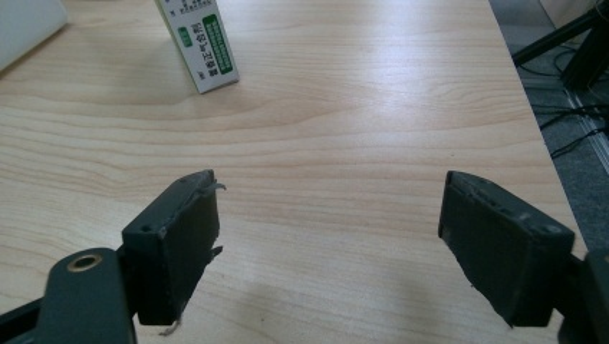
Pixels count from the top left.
the box seen at <197, 43> distance to camera ... 18.1 centimeters.
camera depth of the spot at <92, 131> ... 18.3 centimeters.
depth of the spot at <276, 126> ... 17.4 centimeters.
distance from camera to the spot at <273, 113> ... 18.1 centimeters.
d(the spot at <35, 148>, the box seen at <197, 43>) ... 11.0 centimeters.
d(the spot at <273, 113>, the spot at <75, 182>) ... 10.9 centimeters.
measured distance the spot at <276, 126> to the spot at <402, 318> ... 11.2 centimeters.
distance between the spot at <63, 148> and the spot at <92, 131> ... 1.7 centimeters.
